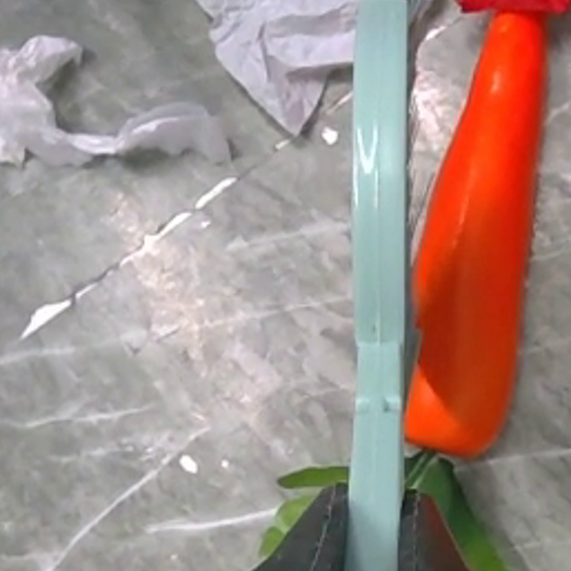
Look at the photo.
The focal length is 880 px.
Grasp planning: width of the orange carrot at (472, 258)? Answer in a sentence. -> I'd estimate 0.037 m.
Whats the length of the orange carrot at (472, 258)
Answer in a sentence. -> It's about 0.160 m long.
distance from camera to the orange carrot at (472, 258)? Answer in a sentence. -> It's 0.304 m away.
